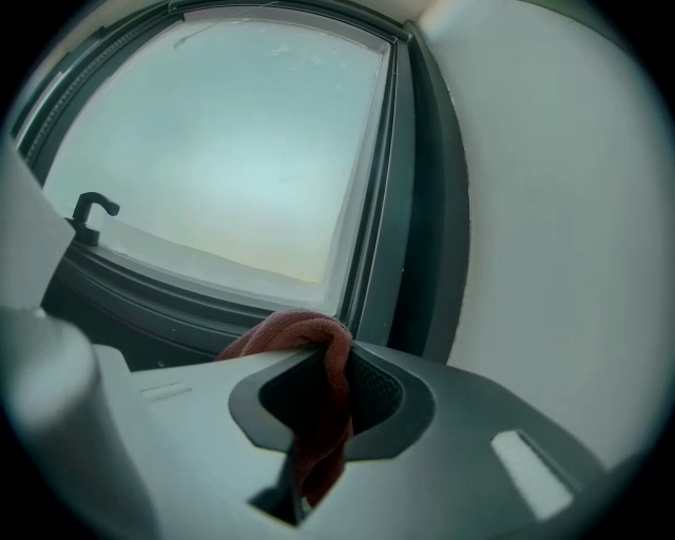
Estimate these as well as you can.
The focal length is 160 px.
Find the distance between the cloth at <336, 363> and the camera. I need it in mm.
91
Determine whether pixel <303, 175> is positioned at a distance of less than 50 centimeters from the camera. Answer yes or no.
Yes
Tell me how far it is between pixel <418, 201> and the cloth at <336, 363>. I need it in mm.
153
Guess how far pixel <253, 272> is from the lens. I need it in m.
0.172
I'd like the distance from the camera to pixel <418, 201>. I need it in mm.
139
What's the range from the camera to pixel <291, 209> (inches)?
7.4
